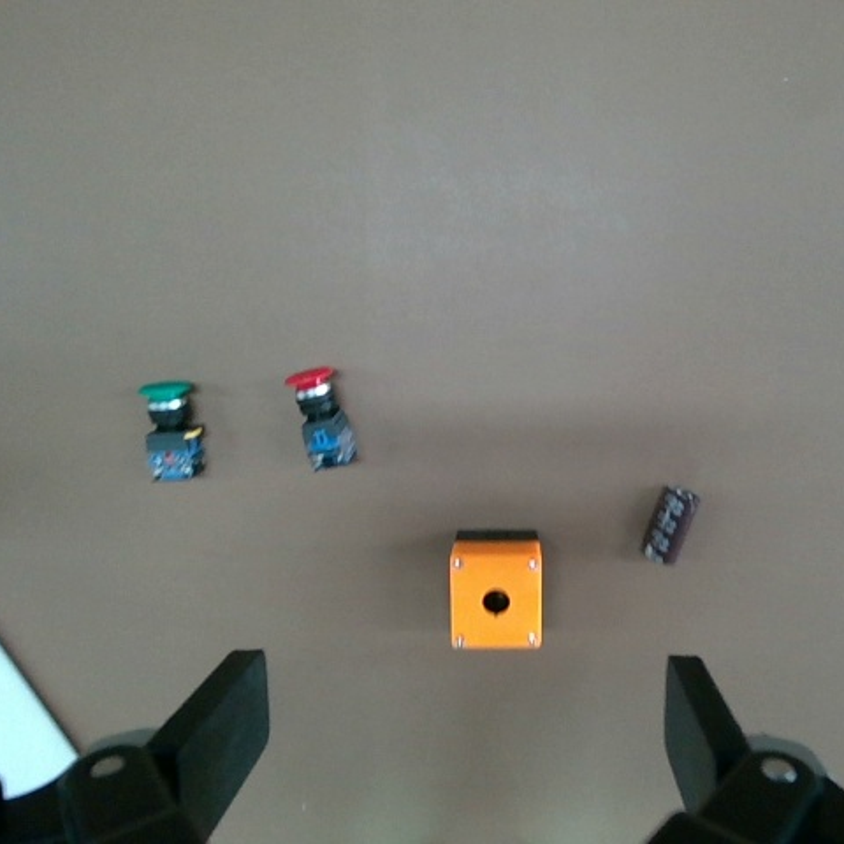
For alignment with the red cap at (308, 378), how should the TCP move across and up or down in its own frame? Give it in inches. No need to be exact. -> It's 6 in left and 2 in up.
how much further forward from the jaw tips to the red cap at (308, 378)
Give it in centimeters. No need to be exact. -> Around 38 cm to go.
